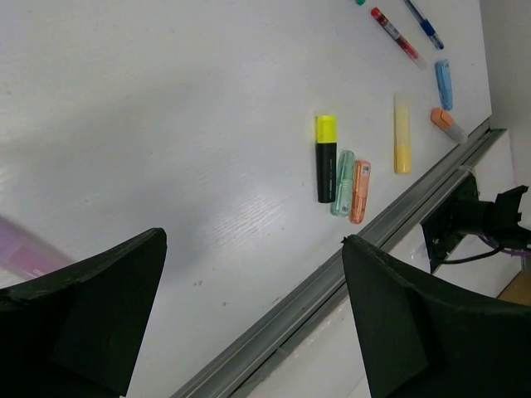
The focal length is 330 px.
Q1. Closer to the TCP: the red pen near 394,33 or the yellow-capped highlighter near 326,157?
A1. The yellow-capped highlighter.

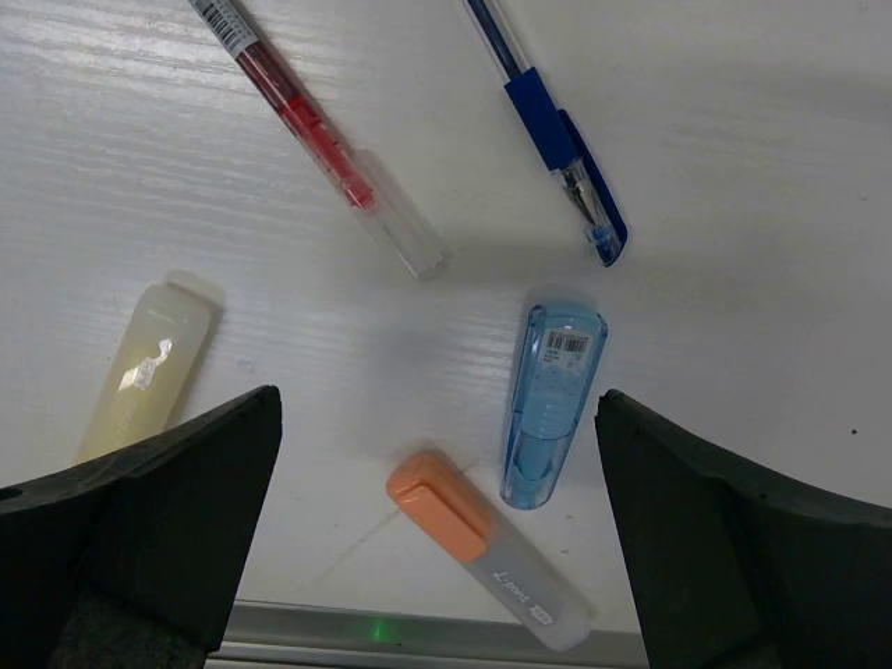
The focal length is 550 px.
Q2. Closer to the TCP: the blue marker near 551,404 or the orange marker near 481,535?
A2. The blue marker.

